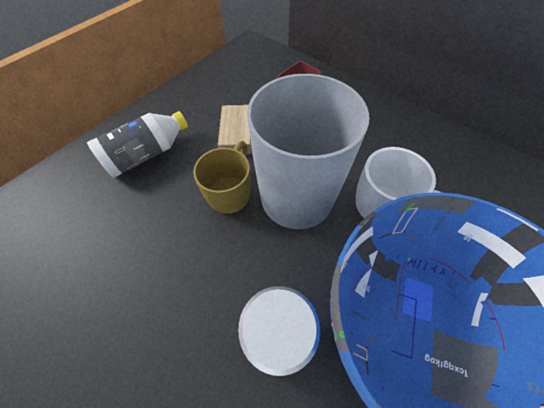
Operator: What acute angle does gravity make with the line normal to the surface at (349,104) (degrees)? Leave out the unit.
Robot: 89
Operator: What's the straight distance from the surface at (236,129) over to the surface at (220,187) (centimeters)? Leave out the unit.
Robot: 11.3
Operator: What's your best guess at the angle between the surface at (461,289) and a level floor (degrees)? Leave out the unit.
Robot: 45
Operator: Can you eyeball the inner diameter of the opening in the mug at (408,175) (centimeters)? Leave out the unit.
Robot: 8.2
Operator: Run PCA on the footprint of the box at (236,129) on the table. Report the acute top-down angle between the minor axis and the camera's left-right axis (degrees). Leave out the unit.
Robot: 0
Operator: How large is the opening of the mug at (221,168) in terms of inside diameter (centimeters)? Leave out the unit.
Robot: 7.4
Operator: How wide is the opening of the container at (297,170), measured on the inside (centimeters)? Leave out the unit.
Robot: 12.2
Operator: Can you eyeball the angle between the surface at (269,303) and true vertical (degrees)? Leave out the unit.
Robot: 90
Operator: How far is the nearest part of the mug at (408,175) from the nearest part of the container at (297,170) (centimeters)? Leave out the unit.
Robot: 2.4
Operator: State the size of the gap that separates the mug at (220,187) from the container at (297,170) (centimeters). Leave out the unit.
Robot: 1.0
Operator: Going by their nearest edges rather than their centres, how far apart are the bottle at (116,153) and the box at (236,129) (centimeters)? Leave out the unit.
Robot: 5.7
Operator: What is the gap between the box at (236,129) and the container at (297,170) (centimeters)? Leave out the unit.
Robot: 6.0
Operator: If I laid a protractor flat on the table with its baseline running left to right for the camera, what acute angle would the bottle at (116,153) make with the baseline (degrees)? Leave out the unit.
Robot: 38
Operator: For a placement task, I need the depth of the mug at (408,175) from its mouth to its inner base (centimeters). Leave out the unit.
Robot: 8.0
